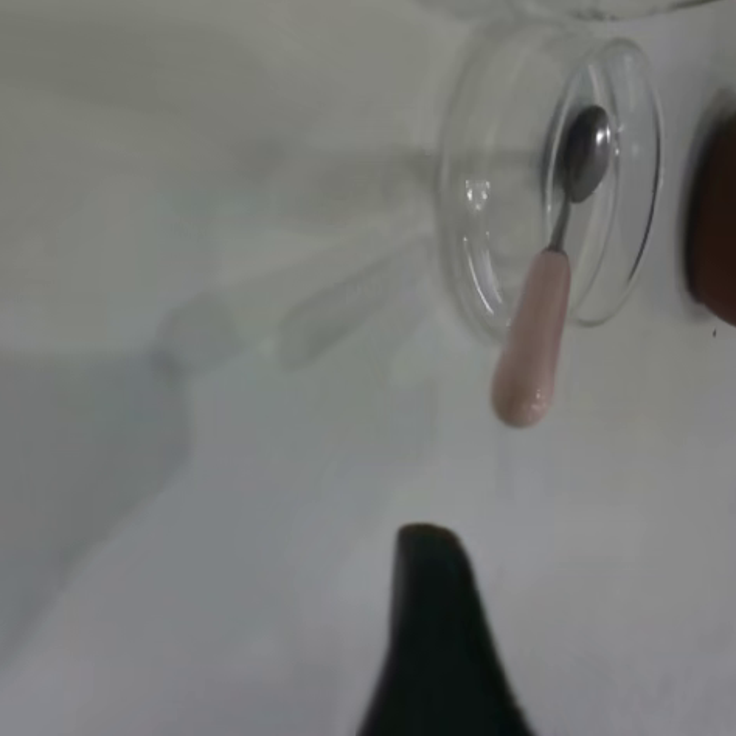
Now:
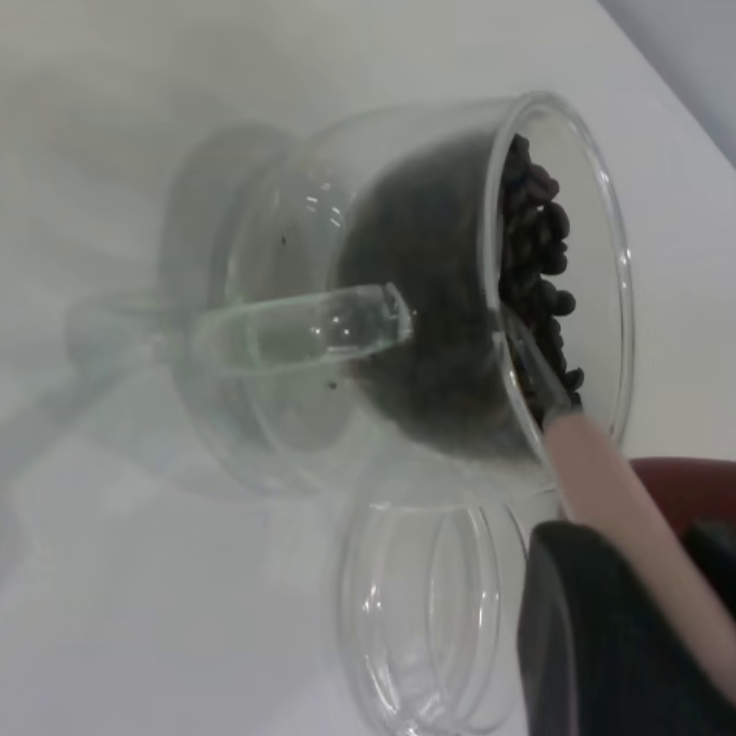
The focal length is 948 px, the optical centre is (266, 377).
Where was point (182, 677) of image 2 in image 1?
[267, 187]
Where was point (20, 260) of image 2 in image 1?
out of view
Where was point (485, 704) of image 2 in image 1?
[581, 327]
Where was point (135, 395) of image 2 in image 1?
out of view
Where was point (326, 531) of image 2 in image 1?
[443, 72]
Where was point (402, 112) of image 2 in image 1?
out of view
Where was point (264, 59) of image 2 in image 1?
out of view
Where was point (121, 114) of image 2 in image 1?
out of view
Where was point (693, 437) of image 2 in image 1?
out of view
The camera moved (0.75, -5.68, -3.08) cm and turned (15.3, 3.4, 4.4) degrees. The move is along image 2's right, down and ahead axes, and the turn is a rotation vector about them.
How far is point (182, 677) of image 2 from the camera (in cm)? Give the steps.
In image 1: (267, 187)
Lens distortion: small
Without the rotation = (267, 187) rotated by (-15.3, -3.4, -4.4) degrees = (206, 445)
Parallax in y = 445 - 677 = -232 px
Pixels from centre = 445 - 377 = 68 px
Depth = (focal length * move down - pixels from centre * move ahead) / parallax = (948 * (-5.68) - 68 * (-3.08)) / (-232) = (-5384.64 - (-209.44)) / (-232) = -5175.2 / (-232) = 22.3 cm
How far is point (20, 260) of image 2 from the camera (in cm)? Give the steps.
In image 1: out of view, so can't triangulate
Estimated depth ≈ 19.6 cm
